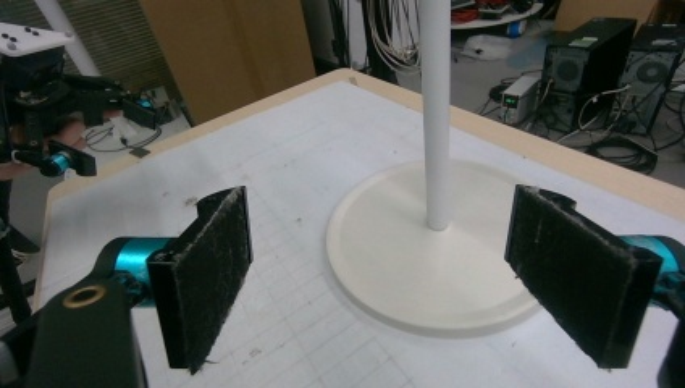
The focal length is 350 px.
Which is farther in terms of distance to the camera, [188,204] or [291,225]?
[188,204]

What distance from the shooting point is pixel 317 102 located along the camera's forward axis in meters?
0.611

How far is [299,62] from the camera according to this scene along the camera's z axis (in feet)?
6.551

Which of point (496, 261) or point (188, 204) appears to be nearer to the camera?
point (496, 261)

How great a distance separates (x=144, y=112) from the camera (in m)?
0.392

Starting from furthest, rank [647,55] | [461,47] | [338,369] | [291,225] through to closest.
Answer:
[461,47] → [647,55] → [291,225] → [338,369]

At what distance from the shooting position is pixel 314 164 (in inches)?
18.03

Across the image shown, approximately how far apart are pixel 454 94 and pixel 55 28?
2.066 m

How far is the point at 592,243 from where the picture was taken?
68mm

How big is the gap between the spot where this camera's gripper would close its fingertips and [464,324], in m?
0.173

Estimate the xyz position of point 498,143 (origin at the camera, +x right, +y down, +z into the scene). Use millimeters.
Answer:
(191, -61, 430)

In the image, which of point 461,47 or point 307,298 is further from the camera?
point 461,47

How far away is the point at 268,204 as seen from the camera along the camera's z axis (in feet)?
1.334

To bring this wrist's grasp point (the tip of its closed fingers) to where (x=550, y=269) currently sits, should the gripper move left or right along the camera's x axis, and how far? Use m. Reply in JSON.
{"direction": "right", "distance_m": 0.040}

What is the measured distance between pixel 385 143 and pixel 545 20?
9.593ft

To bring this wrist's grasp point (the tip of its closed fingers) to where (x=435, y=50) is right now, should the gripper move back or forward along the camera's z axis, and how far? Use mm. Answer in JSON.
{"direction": "forward", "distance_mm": 110}

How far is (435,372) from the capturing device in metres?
0.232

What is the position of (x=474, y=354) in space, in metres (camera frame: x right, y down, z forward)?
(0.089, 0.110, 0.237)

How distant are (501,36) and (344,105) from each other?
245.0 cm

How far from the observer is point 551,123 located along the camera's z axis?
1518mm

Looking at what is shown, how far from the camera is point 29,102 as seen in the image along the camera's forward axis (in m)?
0.325

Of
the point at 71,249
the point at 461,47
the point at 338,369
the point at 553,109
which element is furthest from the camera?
the point at 461,47

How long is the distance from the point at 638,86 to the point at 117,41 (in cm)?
261.8

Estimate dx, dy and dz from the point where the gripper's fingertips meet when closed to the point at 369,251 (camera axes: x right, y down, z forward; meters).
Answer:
(0.014, 0.045, 0.198)

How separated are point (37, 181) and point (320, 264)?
7.823ft

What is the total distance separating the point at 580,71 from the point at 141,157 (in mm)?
1497

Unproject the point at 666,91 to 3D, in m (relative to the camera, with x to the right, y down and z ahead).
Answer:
(1.176, -0.369, 1.269)
